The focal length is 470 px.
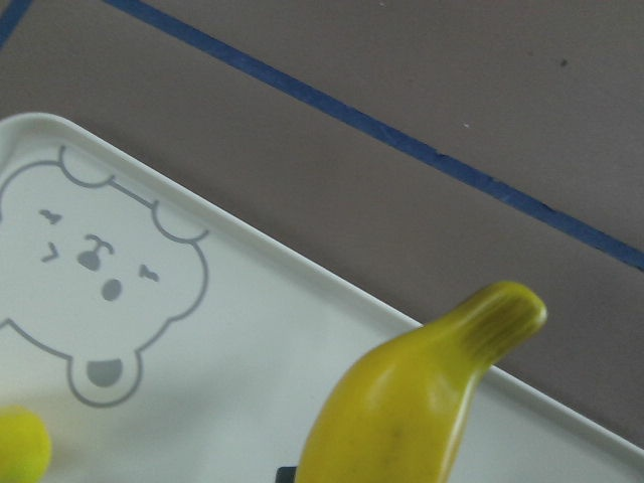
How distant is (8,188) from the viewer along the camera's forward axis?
235 mm

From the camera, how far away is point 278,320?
9.08 inches

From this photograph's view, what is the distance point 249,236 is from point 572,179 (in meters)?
0.175

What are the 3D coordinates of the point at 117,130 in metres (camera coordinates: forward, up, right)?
(0.245, 0.060, -0.107)

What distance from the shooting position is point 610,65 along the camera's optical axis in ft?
0.866

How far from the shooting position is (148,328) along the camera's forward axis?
0.745ft

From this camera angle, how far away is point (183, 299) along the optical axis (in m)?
0.230

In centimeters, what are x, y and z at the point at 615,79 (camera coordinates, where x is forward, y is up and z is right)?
(26.3, 9.3, 16.5)

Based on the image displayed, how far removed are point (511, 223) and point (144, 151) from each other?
19.6 cm

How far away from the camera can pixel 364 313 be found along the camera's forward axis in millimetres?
232

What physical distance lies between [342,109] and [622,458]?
0.731ft

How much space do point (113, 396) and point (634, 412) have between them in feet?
0.838

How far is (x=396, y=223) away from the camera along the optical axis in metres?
0.243

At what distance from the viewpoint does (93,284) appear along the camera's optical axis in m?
0.229

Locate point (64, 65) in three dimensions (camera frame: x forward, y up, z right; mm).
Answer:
(249, 95, -138)

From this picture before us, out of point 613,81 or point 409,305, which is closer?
point 409,305

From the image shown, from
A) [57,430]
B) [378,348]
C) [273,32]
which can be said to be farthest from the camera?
[273,32]

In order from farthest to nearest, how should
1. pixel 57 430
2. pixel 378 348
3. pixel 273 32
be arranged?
pixel 273 32
pixel 57 430
pixel 378 348

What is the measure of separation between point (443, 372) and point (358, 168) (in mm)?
130

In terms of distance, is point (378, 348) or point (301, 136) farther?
point (301, 136)

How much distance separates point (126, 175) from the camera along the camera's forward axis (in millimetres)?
238

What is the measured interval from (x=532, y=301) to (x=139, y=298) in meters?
0.176
